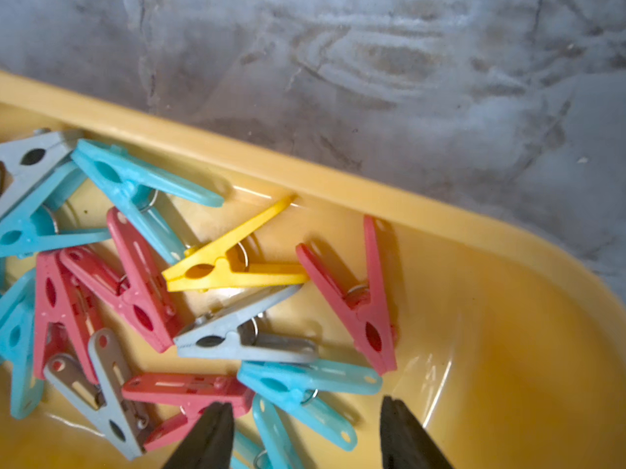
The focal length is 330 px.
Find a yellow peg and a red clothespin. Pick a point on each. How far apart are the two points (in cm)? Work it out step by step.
Yellow peg: at (204, 270), depth ≈ 12.9 cm
Red clothespin: at (135, 293), depth ≈ 12.8 cm
Gap across the image ≈ 2.8 cm
Depth gap = 12.9 − 12.8 = 0.1 cm
Total distance = √(gap across the image² + depth gap²) = √(2.8² + 0.1²) = 2.8 cm
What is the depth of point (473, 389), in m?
0.131
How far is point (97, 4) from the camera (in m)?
0.126
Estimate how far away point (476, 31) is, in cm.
11.4
